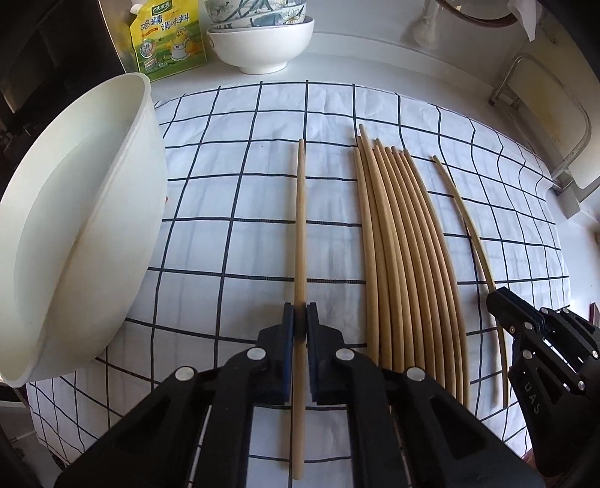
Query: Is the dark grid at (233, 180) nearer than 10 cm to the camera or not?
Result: no
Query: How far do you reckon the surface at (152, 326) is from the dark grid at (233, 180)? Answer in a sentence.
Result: The surface at (152, 326) and the dark grid at (233, 180) sit about 120 mm from each other.
